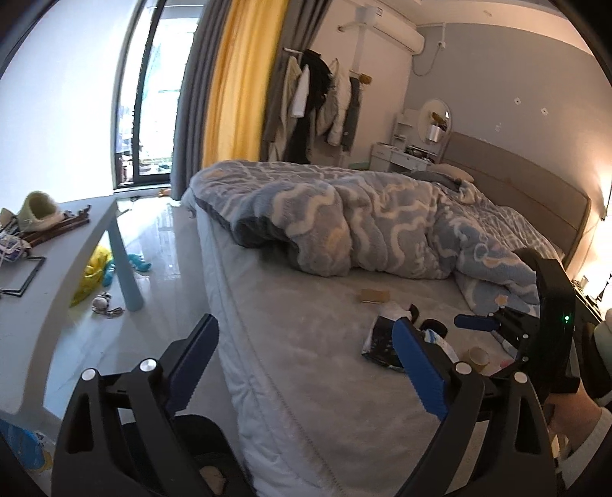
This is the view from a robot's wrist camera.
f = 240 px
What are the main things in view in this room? There is a bed with a rumpled blanket, a table, curtains, hanging clothes, an air conditioner and a dressing table with a mirror.
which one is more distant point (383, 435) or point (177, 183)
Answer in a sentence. Given point (383, 435) and point (177, 183), the farther one from the lens is point (177, 183).
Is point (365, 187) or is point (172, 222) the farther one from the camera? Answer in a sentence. Of point (365, 187) and point (172, 222), the one farther from the camera is point (172, 222).
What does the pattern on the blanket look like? Pale curvy shapes on grey-blue
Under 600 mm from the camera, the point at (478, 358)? yes
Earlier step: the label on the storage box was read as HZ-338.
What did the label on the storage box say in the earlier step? HZ-338
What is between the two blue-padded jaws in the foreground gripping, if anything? Nothing, the jaws are open
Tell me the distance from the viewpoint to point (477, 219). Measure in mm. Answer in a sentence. The z-distance from the camera to point (477, 219) is 1150 mm.
